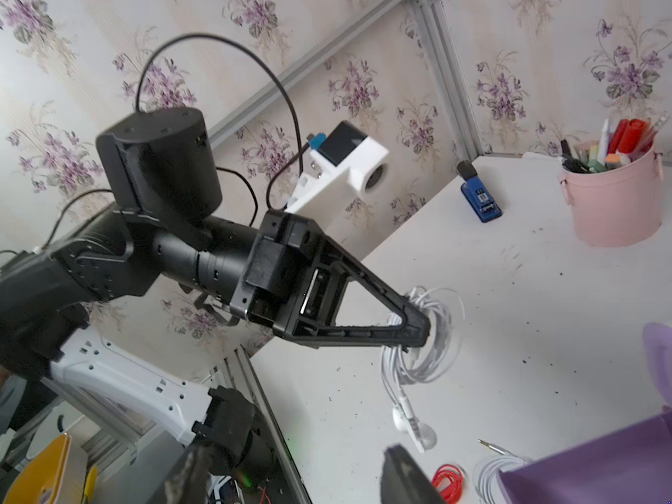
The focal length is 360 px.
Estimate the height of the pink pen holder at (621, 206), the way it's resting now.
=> About 10.0 cm
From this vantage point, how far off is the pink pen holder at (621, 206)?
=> About 45.4 cm
